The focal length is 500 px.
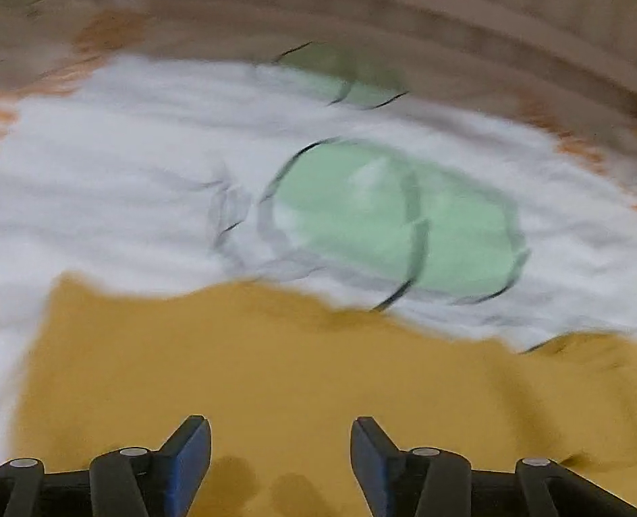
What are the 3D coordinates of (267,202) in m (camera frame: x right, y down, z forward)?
(-0.044, -0.049, 0.436)

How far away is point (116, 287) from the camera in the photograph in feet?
0.950

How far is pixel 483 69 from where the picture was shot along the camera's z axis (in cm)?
109.3

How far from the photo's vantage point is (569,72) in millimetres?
1128

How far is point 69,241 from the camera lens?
0.316 m

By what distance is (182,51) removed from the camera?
0.799 m

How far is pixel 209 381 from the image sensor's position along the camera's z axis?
0.241 meters

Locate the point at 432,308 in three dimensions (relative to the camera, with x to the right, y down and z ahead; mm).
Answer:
(79, 33, 340)

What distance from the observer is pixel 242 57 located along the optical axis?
2.702ft

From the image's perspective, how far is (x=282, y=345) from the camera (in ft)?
0.903

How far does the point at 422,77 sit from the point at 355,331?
0.772 metres

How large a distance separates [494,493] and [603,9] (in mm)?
1391

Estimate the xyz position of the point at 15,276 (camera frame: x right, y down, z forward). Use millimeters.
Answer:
(-188, 7, 273)

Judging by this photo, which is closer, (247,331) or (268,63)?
(247,331)

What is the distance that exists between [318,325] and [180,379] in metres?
0.092

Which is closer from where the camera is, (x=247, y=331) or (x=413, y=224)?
(x=247, y=331)

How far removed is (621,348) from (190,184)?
0.383m

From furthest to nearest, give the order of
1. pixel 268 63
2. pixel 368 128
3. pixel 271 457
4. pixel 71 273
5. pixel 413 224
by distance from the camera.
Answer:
pixel 268 63, pixel 368 128, pixel 413 224, pixel 71 273, pixel 271 457

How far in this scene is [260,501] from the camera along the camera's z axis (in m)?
0.192

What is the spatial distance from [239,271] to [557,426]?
230 millimetres

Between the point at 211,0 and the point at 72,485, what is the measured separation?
1146 mm

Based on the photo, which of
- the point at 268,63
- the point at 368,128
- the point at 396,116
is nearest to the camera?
the point at 368,128

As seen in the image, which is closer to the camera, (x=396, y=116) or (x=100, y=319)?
(x=100, y=319)
